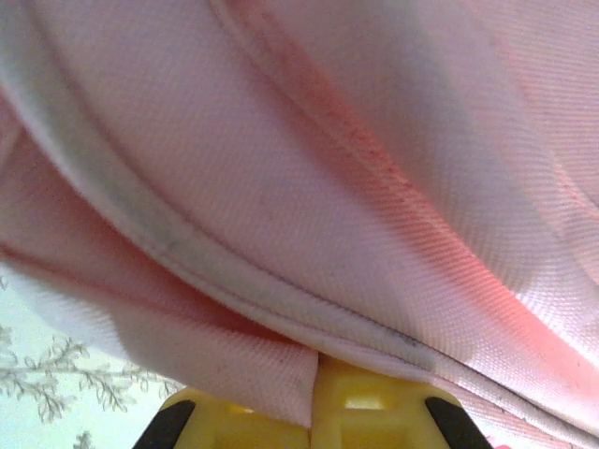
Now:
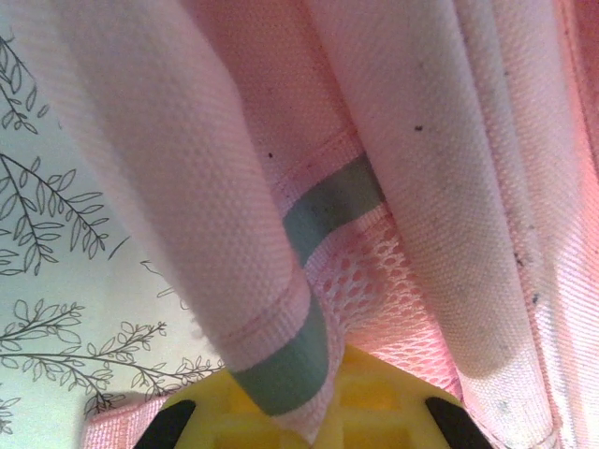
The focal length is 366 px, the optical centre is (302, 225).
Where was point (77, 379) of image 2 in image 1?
[23, 388]
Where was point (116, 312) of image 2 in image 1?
[46, 329]
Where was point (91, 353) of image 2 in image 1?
[30, 365]
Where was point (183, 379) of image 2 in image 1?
[133, 377]
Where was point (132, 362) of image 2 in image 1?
[74, 369]
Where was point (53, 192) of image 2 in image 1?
out of view
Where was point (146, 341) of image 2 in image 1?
[85, 350]
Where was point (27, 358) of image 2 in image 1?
out of view
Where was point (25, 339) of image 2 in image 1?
out of view
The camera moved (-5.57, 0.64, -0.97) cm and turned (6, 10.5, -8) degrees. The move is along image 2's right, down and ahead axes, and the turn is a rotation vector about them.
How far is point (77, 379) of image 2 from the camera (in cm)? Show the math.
In image 1: (23, 388)
Lens distortion: small
Corrected for the turn = (23, 388) rotated by (-6, -10.5, 8) degrees = (-154, 417)
Shift in x = -154 − 77 = -231 px
Pixels from centre = -154 − 302 = -456 px
Depth = (focal length × move right − pixels from centre × move ahead) ÷ shift = (366 × (-5.57) − (-456) × (-0.97)) ÷ (-231) = (-2038.62 − 442.32) ÷ (-231) = -2480.94 ÷ (-231) = 10.7 cm
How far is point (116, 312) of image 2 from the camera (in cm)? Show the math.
In image 1: (46, 329)
Lens distortion: small
Corrected for the turn = (46, 329) rotated by (-6, -10.5, 8) degrees = (-101, 344)
Shift in x = -101 − 116 = -217 px
Pixels from centre = -101 − 302 = -403 px
Depth = (focal length × move right − pixels from centre × move ahead) ÷ shift = (366 × (-5.57) − (-403) × (-0.97)) ÷ (-217) = (-2038.62 − 390.91) ÷ (-217) = -2429.53 ÷ (-217) = 11.2 cm
